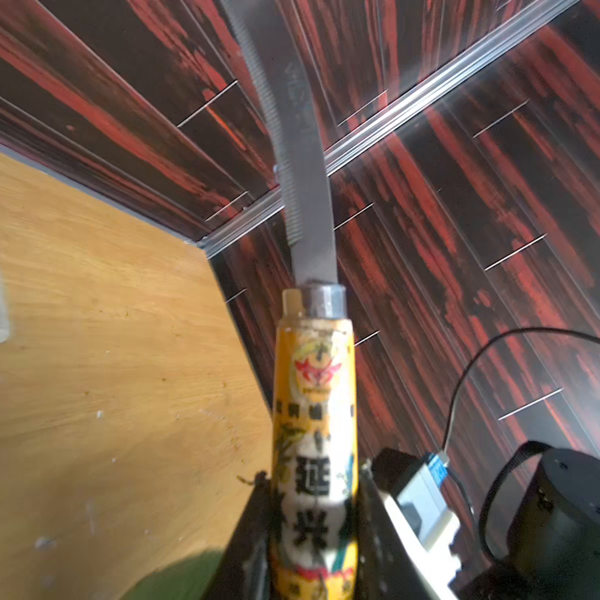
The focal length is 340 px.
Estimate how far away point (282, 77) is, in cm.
7.3
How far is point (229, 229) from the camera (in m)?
0.759
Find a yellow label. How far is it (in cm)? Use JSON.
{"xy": [314, 482], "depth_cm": 6.7}
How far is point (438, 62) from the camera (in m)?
0.651
